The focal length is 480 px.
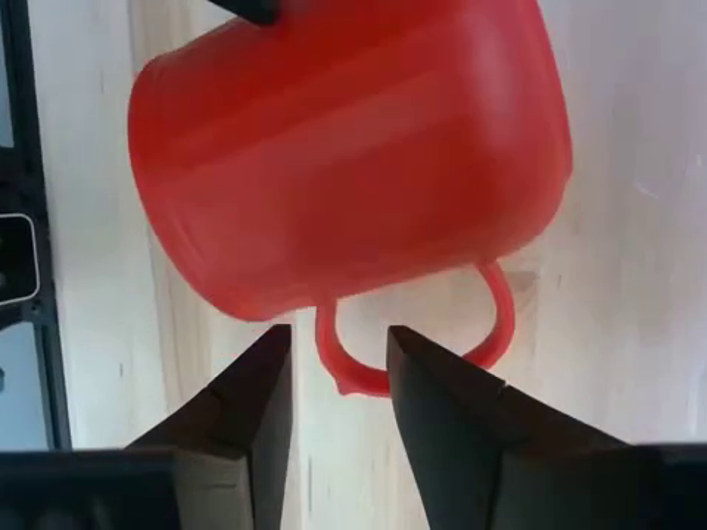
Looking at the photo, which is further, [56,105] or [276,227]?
[56,105]

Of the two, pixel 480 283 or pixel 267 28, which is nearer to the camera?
pixel 267 28

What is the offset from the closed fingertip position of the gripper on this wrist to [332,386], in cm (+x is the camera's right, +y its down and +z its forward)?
(-0.9, 3.1, 8.5)

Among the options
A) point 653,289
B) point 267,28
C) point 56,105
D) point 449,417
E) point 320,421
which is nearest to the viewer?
point 449,417

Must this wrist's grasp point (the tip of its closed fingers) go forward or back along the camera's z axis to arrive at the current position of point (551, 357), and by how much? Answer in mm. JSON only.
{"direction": "forward", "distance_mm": 58}

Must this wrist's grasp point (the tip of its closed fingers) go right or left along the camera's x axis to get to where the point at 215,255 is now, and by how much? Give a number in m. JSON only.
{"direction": "left", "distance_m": 0.032}

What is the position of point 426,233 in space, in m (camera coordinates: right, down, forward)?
(0.015, -0.007, 0.104)

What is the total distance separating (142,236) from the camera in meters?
0.216

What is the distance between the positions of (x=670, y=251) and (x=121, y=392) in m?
0.238

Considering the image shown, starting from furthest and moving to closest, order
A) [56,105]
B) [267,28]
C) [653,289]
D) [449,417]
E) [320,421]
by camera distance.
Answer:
1. [56,105]
2. [320,421]
3. [653,289]
4. [267,28]
5. [449,417]

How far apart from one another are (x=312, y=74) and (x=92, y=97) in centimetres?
17.1

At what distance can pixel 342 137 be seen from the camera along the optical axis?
0.096m

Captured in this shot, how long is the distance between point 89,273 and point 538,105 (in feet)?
0.719

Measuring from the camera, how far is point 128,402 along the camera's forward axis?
0.234m

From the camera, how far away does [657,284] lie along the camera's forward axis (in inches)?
6.10

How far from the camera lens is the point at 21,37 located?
0.222m

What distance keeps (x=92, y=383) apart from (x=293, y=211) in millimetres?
200

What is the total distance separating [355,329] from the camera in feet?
0.616

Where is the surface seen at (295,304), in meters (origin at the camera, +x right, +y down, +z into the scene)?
(-0.015, 0.010, 0.118)

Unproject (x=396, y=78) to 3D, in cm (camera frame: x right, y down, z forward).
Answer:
(0.8, -3.5, 9.0)

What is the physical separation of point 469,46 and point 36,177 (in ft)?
0.764

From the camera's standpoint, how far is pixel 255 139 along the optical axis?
0.324 ft

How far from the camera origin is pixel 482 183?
0.317ft

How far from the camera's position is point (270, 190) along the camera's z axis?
103 millimetres

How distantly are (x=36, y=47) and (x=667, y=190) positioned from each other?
10.68 inches

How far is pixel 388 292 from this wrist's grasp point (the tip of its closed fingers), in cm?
7.4

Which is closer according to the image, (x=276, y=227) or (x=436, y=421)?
(x=436, y=421)
